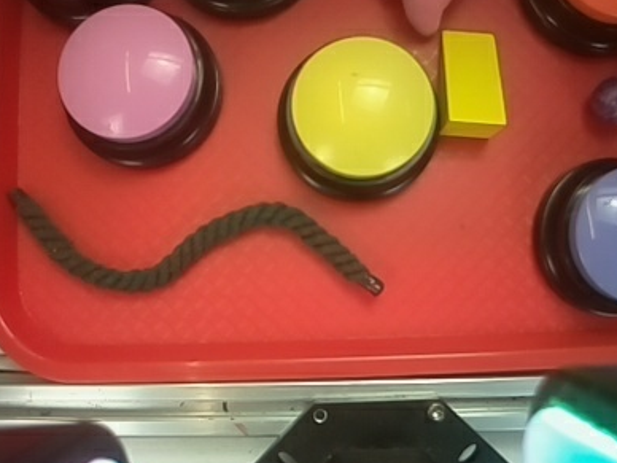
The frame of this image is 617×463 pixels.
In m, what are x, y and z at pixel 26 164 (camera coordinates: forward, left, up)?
(0.306, 0.163, 0.039)

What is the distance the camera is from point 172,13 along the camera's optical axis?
1.033ft

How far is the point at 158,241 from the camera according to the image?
0.976ft

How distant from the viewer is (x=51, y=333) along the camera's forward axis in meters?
0.293

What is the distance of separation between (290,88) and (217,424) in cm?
18.4

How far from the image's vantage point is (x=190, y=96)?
0.919 ft

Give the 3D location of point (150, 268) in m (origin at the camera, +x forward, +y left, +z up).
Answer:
(0.290, 0.087, -0.020)

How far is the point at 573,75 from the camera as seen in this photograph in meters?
0.307

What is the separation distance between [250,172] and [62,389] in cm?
16.0

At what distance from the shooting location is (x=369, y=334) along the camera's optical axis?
0.951 feet

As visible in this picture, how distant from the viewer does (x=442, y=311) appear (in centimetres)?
29.0

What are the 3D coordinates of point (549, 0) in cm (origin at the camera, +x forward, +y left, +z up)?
(29.6, -13.8, 13.4)

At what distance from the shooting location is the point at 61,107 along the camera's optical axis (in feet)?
1.013

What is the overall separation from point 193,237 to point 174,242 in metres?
0.014

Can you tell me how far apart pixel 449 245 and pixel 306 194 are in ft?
0.281

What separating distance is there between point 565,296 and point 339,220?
135 millimetres

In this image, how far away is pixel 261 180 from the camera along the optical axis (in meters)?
0.300

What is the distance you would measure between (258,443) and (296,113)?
177 millimetres
